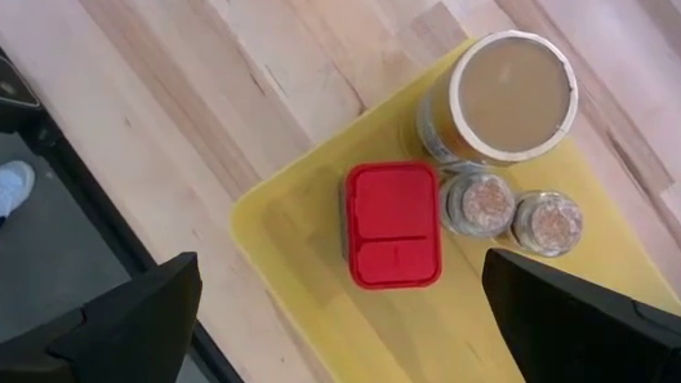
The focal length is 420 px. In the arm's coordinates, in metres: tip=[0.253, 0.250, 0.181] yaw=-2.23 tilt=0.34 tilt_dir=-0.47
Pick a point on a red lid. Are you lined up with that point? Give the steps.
Red lid: at (391, 203)
Spot straight below the gripper: (347, 234)
Gap right in the image: about 0.022 m
Gap up in the image: about 0.017 m
Image right, in the arm's axes = (cos(yaw), sin(yaw)) = (cos(-2.23), sin(-2.23)) = (-0.612, -0.790)
Image up, in the arm's axes = (-sin(yaw), cos(yaw)) = (0.790, -0.612)
Move = gap right * image right + gap up * image up = 0.022 * (-0.612, -0.790) + 0.017 * (0.790, -0.612) = (0.000, -0.028) m
Goal = tip + move = (0.253, 0.250) + (0.000, -0.028) = (0.253, 0.222) m
Length of the move = sqrt(0.000^2 + (-0.028)^2) = 0.028 m
Lined up (within 0.02 m)? 0.028 >= 0.02, so no
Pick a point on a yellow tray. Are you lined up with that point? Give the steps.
Yellow tray: at (409, 346)
Spot straight below the gripper: (347, 234)
Gap right in the image: about 0.045 m
Gap up in the image: about -0.086 m
Image right, in the arm's axes = (cos(yaw), sin(yaw)) = (cos(-2.23), sin(-2.23)) = (-0.612, -0.790)
Image up, in the arm's axes = (-sin(yaw), cos(yaw)) = (0.790, -0.612)
Move = gap right * image right + gap up * image up = 0.045 * (-0.612, -0.790) + (-0.086) * (0.790, -0.612) = (-0.095, 0.017) m
Goal = tip + move = (0.253, 0.250) + (-0.095, 0.017) = (0.158, 0.267) m
Length of the move = sqrt((-0.095)^2 + 0.017^2) = 0.097 m
Lined up (within 0.02 m)? 0.097 >= 0.02, so no
